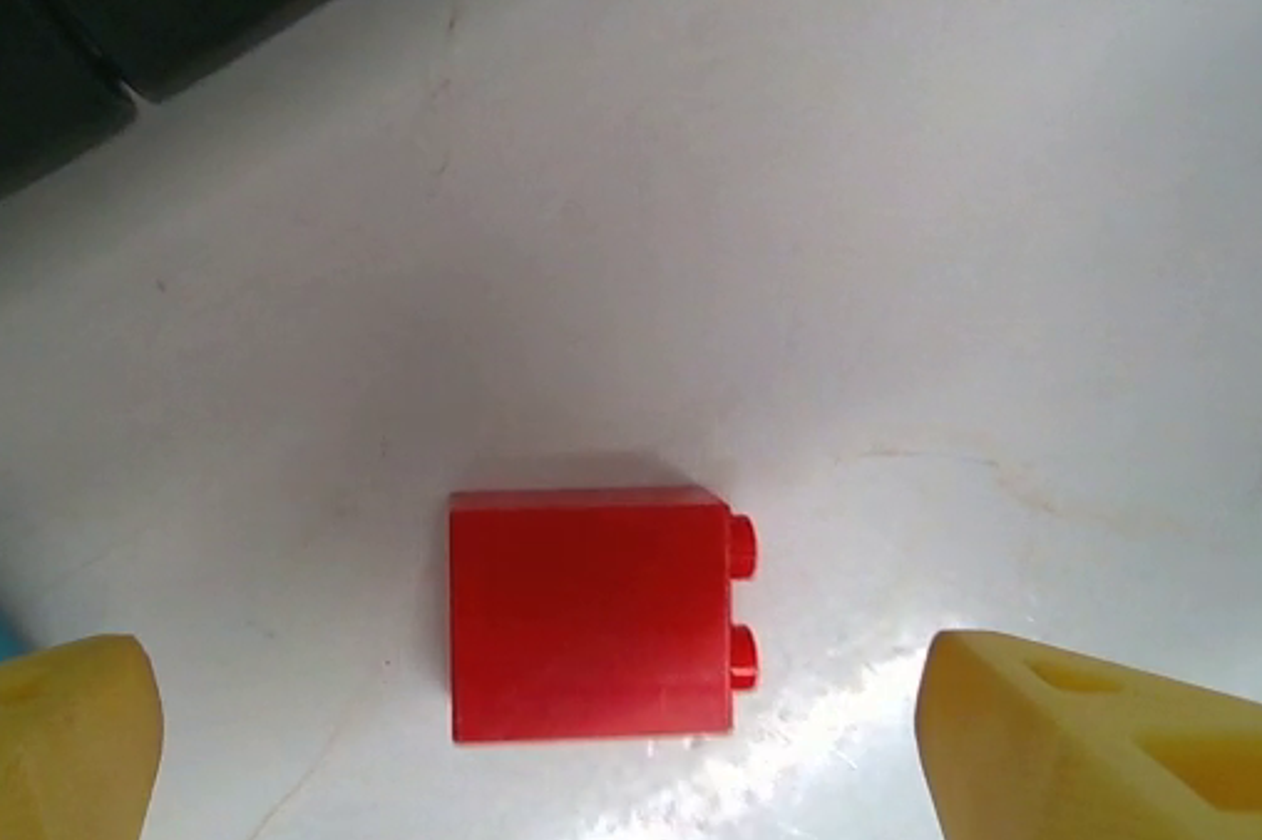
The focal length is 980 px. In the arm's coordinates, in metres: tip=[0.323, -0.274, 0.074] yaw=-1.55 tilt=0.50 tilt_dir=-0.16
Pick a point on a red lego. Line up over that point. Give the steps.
Red lego: at (594, 632)
Where the gripper would land: (510, 595)
Gap right in the image ~ 0.012 m
Gap up in the image ~ -0.005 m
Image right, in the arm's axes = (cos(yaw), sin(yaw)) = (cos(-1.55), sin(-1.55)) = (0.021, -1.000)
Image up, in the arm's axes = (-sin(yaw), cos(yaw)) = (1.000, 0.021)
Move = gap right * image right + gap up * image up = 0.012 * (0.021, -1.000) + (-0.005) * (1.000, 0.021) = (-0.005, -0.012) m
Target = tip + move = (0.323, -0.274) + (-0.005, -0.012) = (0.318, -0.286) m
Distance to move = sqrt((-0.005)**2 + (-0.012)**2) = 0.013 m
Lined up before moving (within 0.02 m)? 0.013 < 0.02, so yes
